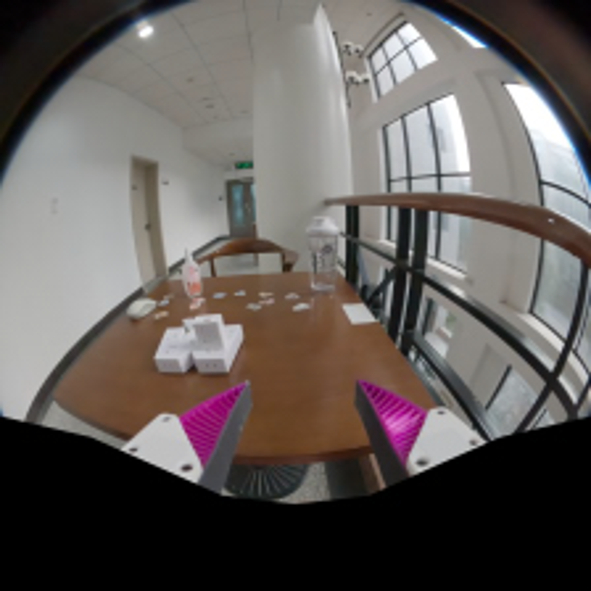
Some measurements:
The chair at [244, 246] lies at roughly 53 inches from the camera.
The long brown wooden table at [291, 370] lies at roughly 14 inches from the camera.
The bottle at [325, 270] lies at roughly 24 inches from the camera.
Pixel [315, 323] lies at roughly 19 inches from the camera.
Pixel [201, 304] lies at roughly 24 inches from the camera.
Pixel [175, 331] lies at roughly 16 inches from the camera.
